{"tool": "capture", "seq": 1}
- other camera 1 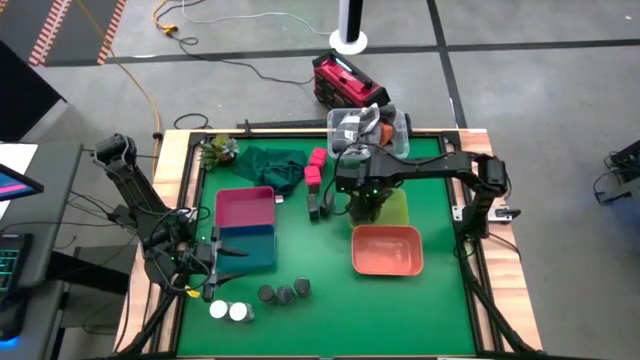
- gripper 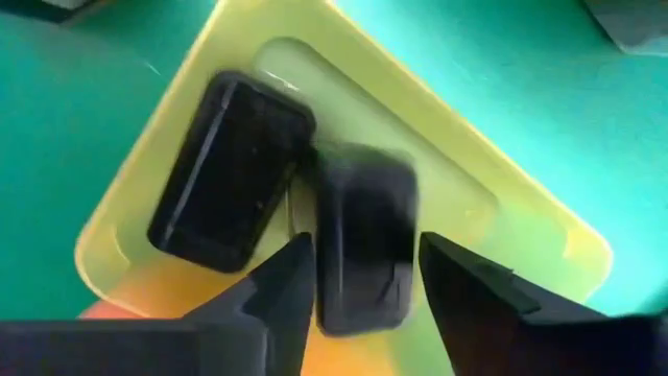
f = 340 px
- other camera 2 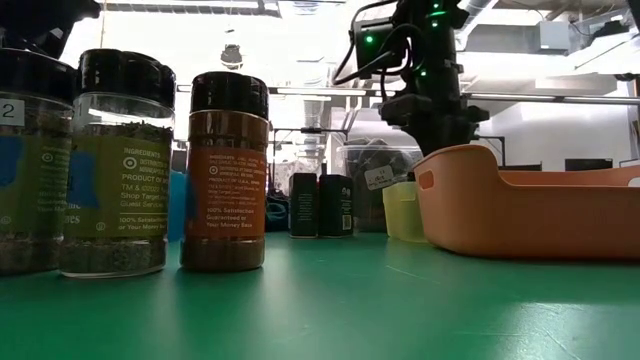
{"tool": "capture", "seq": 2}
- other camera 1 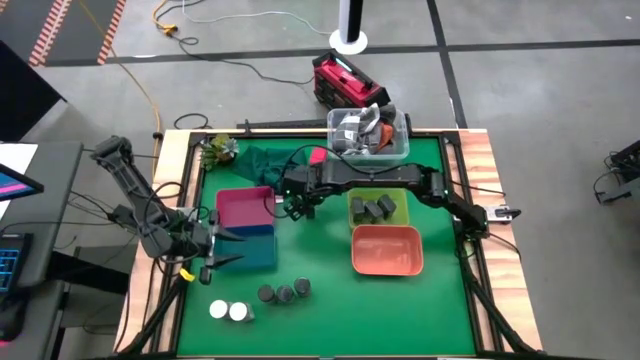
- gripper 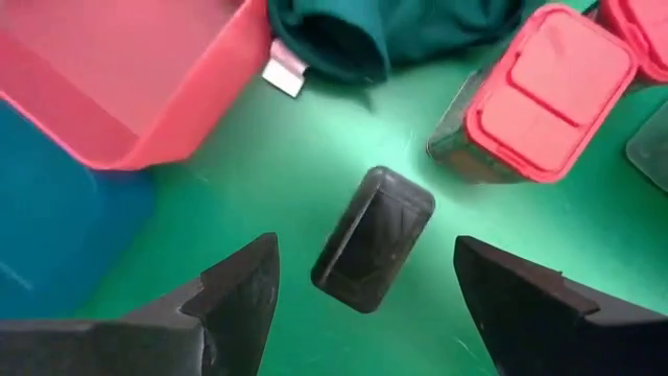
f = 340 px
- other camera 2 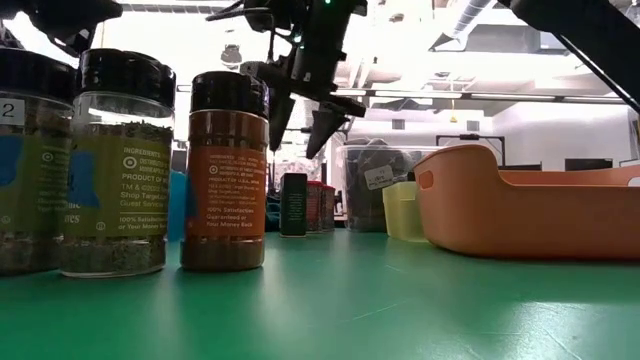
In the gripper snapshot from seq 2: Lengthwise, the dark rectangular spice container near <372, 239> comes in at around 2 inches.
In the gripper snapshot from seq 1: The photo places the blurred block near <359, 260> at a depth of 4 inches.
